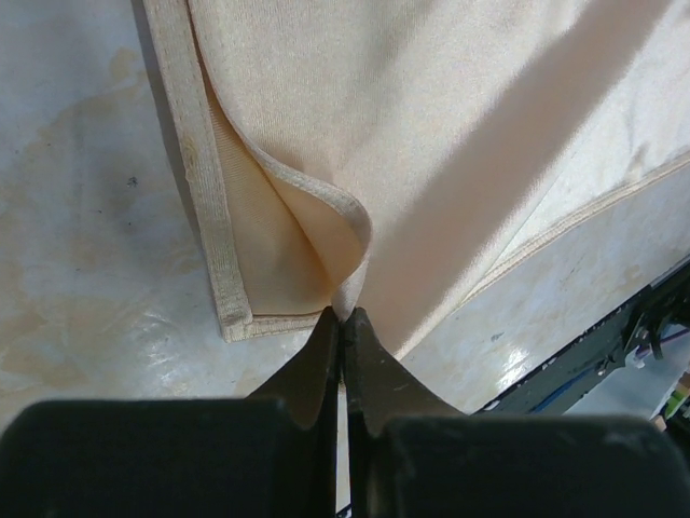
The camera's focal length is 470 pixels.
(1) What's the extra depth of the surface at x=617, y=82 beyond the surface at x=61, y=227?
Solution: 10.0 centimeters
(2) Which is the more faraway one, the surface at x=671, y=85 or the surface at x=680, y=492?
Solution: the surface at x=671, y=85
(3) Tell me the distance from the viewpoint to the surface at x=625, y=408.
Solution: 66.4 centimeters
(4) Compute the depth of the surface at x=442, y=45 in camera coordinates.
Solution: 14.3 centimeters
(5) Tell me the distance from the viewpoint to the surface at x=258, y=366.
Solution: 16.8 centimeters
